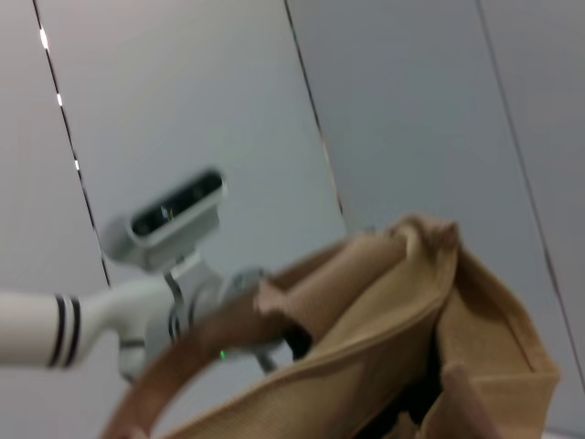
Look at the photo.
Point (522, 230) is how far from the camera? It's about 65.9 cm away.
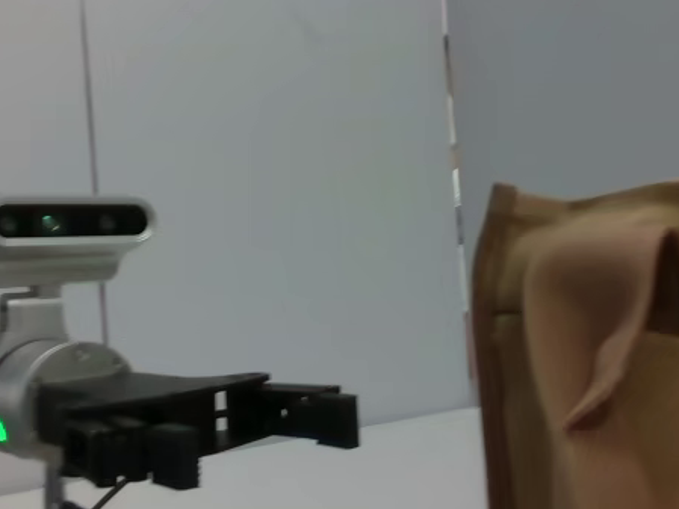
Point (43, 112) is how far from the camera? It's about 86.1 cm away.
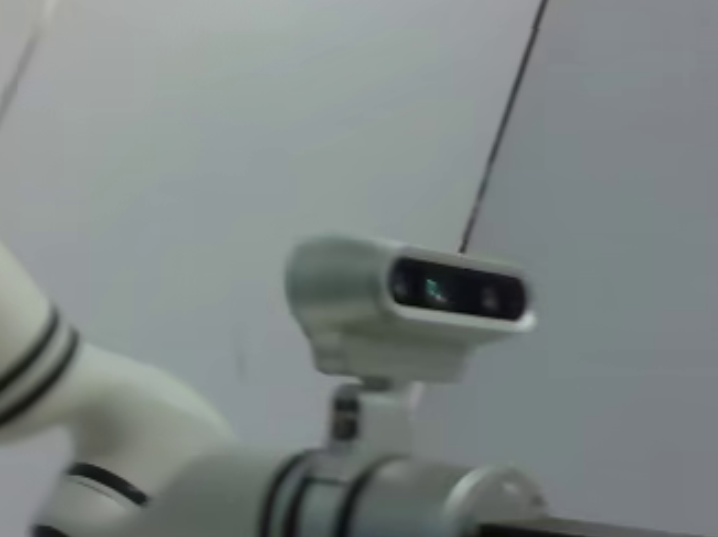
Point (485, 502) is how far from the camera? It's about 39.3 cm away.
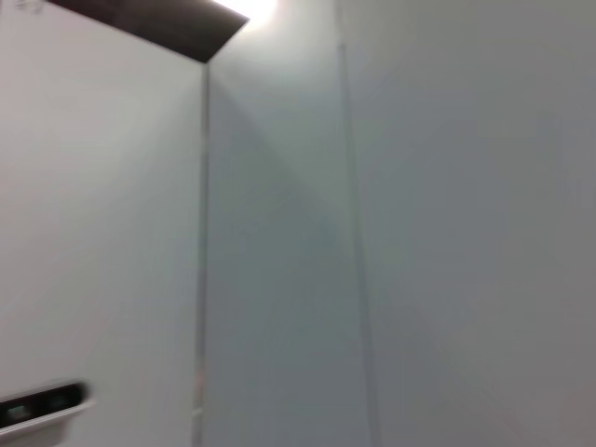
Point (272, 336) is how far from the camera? It's about 88.0 cm away.
